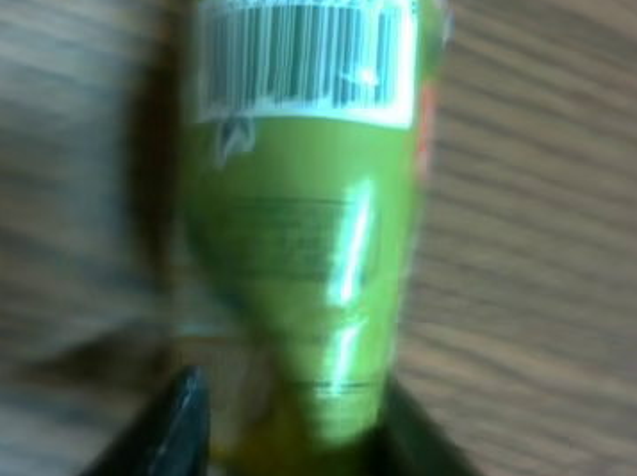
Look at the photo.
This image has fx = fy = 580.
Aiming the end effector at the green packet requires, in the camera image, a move up.
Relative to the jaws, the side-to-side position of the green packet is 6 mm to the right.
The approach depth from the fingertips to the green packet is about 12 mm.
